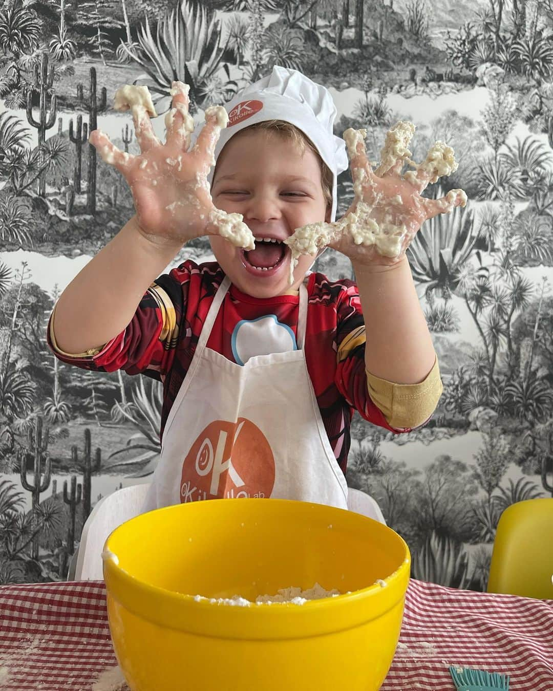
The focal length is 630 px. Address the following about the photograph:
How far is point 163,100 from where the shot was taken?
5.14ft

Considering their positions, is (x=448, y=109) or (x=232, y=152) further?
(x=448, y=109)

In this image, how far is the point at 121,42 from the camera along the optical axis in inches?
60.3

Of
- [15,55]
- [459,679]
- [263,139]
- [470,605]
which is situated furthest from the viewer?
[15,55]

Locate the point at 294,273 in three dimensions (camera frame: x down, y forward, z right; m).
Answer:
(-0.10, 0.85, 0.02)

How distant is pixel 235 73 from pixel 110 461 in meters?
1.02

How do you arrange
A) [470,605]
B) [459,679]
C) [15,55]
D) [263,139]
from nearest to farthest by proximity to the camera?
[459,679] < [470,605] < [263,139] < [15,55]

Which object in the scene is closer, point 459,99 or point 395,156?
point 395,156

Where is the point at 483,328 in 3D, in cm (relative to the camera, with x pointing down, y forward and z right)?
(-4, 166, 54)

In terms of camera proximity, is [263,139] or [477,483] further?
[477,483]

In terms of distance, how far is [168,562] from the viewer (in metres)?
0.56

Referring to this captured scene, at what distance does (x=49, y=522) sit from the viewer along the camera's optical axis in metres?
1.63

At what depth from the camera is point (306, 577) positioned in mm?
590

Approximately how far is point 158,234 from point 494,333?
1.30 m

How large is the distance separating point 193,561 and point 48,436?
1.15 m

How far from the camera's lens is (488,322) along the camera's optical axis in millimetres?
1658

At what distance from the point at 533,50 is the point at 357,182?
4.41ft

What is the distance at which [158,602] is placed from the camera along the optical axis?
0.39 metres

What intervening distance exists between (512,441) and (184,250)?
39.1 inches

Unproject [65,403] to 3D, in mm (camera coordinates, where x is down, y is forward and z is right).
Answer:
(146, 1609, -535)

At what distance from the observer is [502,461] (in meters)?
1.68

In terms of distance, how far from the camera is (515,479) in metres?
1.69

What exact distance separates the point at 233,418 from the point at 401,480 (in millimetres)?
957
